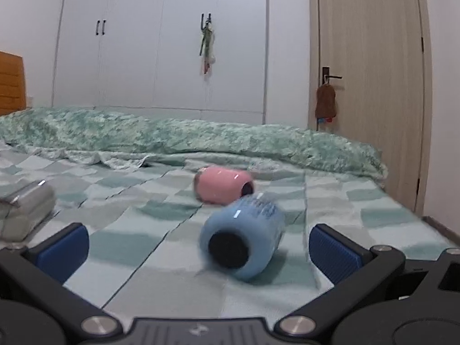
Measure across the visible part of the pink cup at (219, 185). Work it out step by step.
True size ≈ 12.6 cm
Edges: (193, 182), (254, 190)
Size in pixels = √((254 − 193)² + (190 − 182)²) = 62 px
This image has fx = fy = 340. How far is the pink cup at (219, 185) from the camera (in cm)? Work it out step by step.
Distance from the camera = focal length × true size / size in pixels = 340 × 12.6 / 62 = 69.1 cm
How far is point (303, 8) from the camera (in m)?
2.15
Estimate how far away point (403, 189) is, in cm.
204.0
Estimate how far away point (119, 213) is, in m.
0.54
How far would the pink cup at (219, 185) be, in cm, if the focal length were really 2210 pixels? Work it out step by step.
Distance from the camera = focal length × true size / size in pixels = 2210 × 12.6 / 62 = 449.1 cm
